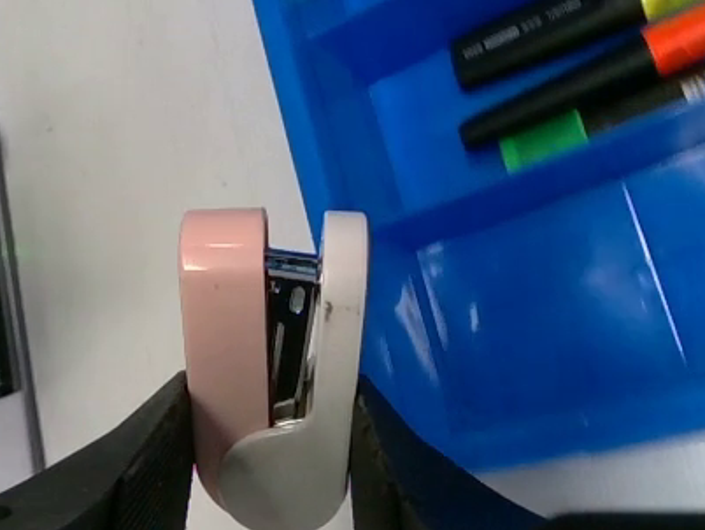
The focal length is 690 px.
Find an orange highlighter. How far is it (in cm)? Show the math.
Position in the image: (683, 39)
Edge pixels: (599, 57), (617, 95)
Size in the image = sqrt((617 - 599)^2 + (95 - 57)^2) = 42 px
True size ≈ 1.6 cm
Distance from the camera = focal length * true size / size in the image = 690 * 1.6 / 42 = 26.3 cm
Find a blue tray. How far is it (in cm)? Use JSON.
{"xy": [651, 285], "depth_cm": 26.1}
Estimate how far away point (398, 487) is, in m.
0.086
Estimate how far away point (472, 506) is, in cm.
8.0
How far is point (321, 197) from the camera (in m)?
0.241
